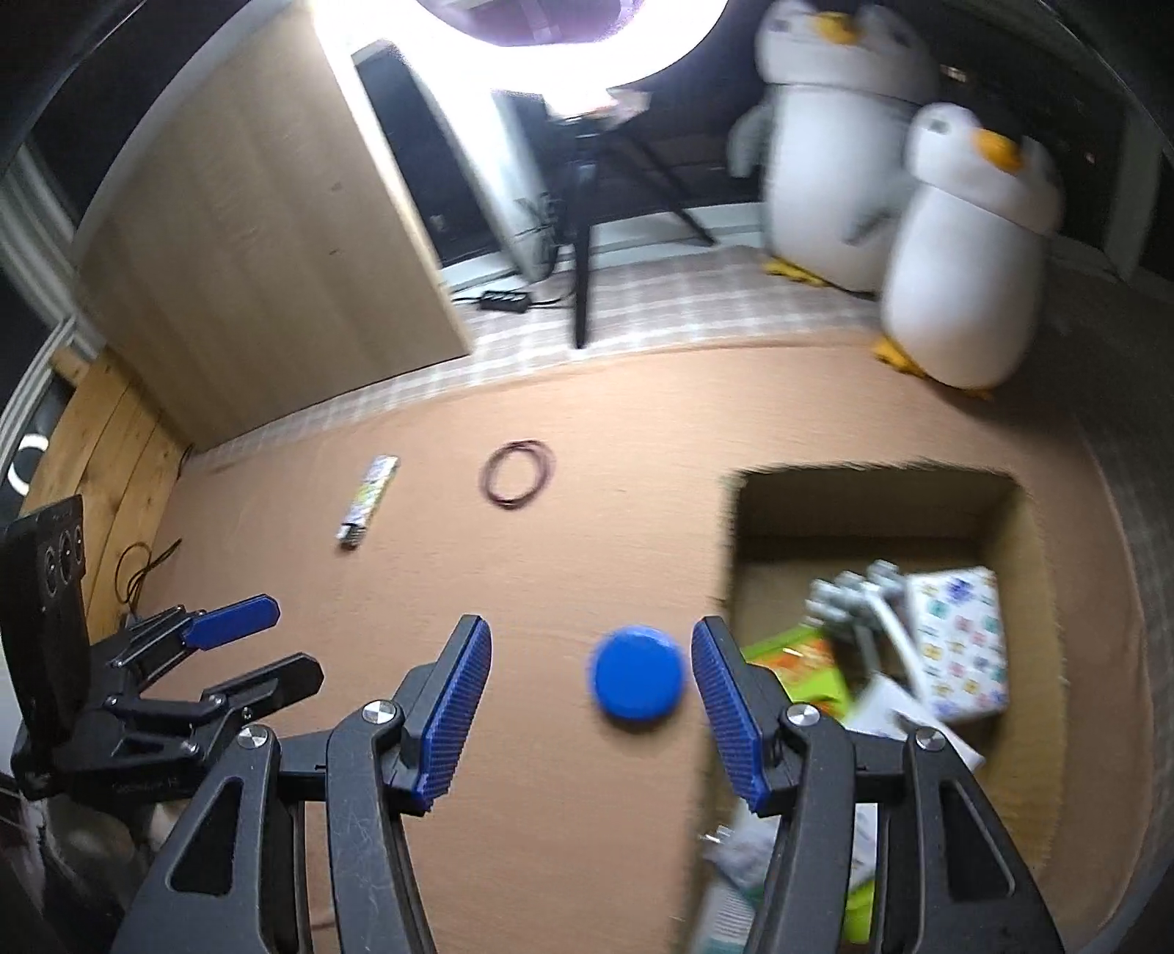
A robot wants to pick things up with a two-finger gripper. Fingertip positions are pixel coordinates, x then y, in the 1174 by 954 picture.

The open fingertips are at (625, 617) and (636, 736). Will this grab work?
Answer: Yes

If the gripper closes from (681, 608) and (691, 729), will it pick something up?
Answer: No

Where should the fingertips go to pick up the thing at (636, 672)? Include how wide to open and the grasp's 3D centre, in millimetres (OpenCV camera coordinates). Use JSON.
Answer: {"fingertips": [[599, 727], [678, 622]], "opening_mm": 70, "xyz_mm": [27, 87, 228]}

